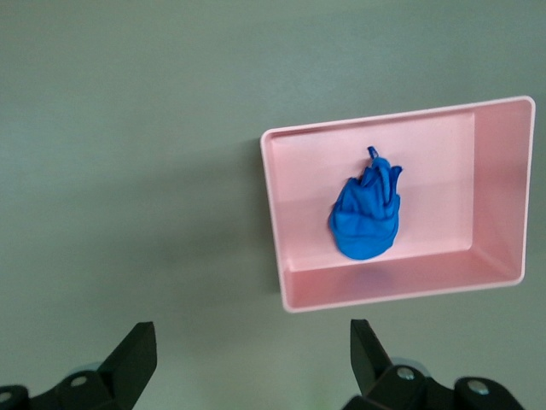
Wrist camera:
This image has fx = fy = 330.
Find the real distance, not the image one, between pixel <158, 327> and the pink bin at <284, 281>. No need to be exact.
Roughly 26 centimeters
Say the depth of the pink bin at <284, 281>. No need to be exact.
Roughly 44 centimeters
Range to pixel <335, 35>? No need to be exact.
Roughly 44 centimeters
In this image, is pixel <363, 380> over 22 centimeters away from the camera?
No
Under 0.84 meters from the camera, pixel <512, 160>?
Yes
